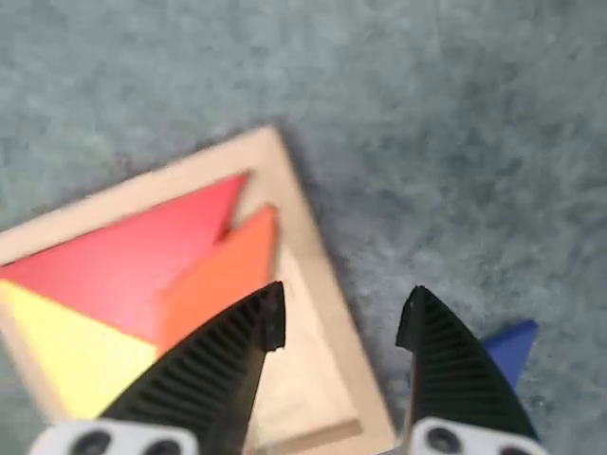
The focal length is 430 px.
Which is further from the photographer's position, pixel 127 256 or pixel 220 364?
pixel 127 256

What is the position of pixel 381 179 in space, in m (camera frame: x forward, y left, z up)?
(0.144, -0.028, 0.015)

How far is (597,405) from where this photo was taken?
0.157 m

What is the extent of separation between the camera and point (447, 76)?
0.445 feet

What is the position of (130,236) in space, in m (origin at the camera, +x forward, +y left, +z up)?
(0.149, 0.058, -0.005)

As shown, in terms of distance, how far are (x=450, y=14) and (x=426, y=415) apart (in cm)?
11.4

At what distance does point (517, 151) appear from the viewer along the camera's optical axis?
0.139m

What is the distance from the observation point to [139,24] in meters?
0.138

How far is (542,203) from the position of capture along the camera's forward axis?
0.142 meters

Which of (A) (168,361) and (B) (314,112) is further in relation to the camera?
(B) (314,112)

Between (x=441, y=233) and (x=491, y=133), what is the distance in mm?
36

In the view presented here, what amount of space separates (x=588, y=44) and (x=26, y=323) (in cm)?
21.3

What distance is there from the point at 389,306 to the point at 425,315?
0.045m

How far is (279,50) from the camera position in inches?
5.42

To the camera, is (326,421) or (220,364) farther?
(326,421)

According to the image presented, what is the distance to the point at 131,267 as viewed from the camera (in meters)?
0.152

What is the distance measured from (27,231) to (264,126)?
3.57 inches

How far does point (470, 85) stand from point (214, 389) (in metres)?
0.115

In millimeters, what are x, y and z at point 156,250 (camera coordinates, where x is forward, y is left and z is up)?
(149, 49, -10)

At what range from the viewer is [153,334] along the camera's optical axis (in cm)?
15.6

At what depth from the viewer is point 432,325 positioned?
0.346ft
